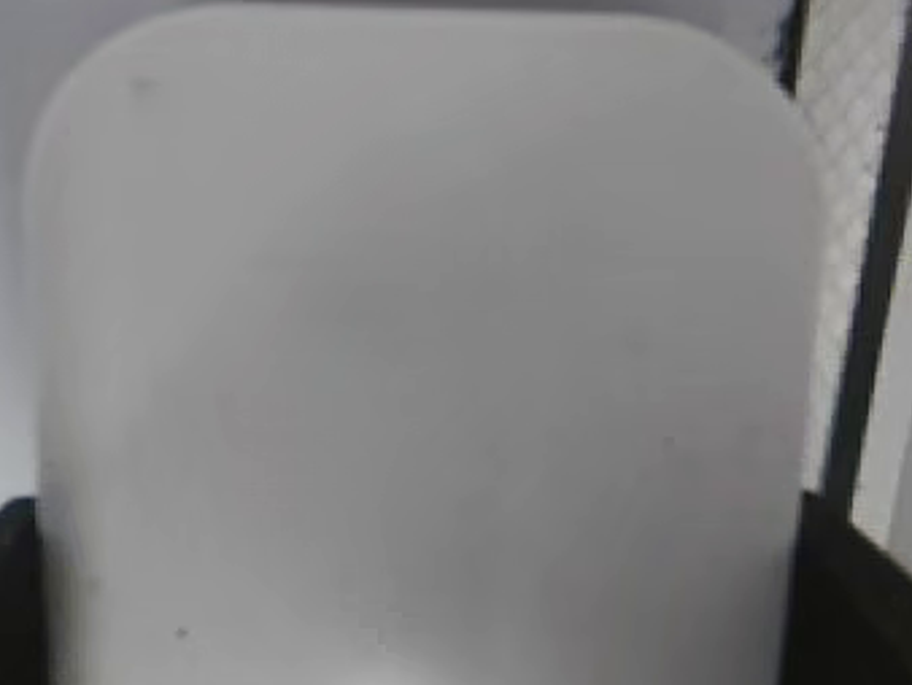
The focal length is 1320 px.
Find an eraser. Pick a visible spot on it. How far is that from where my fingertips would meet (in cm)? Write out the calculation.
Where the fingertips would meet: at (409, 579), depth ≈ 12.1 cm
Eraser: at (416, 298), depth ≈ 9.9 cm
Ahead = object depth − fingertip depth = 9.9 − 12.1 = -2.2 cm
Right of the fingertips ≈ 0.1 cm
Down from the fingertips ≈ -2.6 cm
Distance = √(ahead² + right² + down²) = √((-2.2)² + 0.1² + (-2.6)²) = 3.4 cm
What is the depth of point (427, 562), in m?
0.103
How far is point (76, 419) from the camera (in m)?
0.101
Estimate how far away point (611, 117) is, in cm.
9.7
